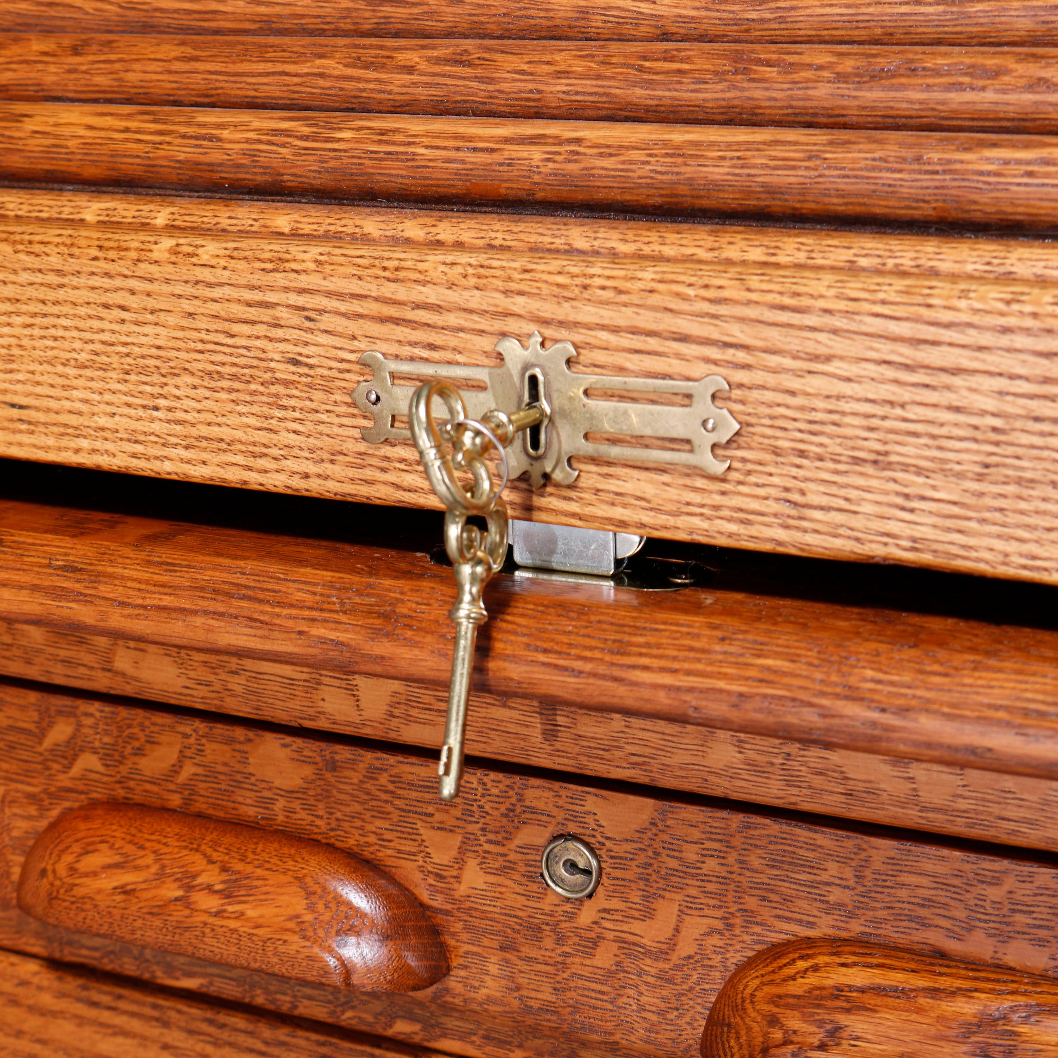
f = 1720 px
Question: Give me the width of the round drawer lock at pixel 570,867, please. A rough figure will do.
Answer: 2 centimetres

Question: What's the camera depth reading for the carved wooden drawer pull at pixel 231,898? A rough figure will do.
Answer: 48 centimetres

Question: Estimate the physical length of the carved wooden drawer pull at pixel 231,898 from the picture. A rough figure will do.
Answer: 12 centimetres

